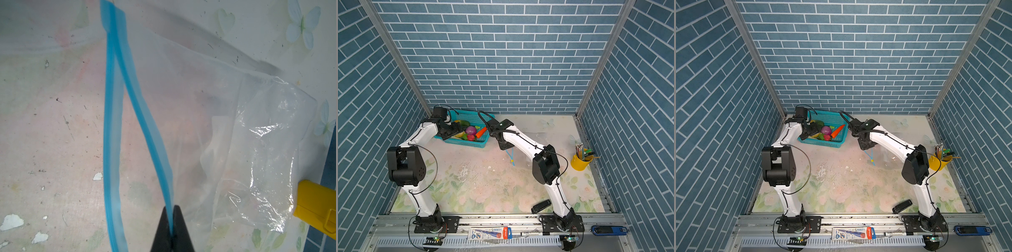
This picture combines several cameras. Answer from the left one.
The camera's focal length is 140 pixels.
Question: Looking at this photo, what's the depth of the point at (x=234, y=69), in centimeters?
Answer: 24.5cm.

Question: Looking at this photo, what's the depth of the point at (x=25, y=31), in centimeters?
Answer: 15.5cm.

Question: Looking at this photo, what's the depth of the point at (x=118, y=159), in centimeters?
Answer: 19.6cm.

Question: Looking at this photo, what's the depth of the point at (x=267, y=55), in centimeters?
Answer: 26.7cm.

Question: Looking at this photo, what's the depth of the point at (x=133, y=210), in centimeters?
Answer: 20.8cm.

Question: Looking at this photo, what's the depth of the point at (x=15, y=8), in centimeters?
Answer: 15.1cm.

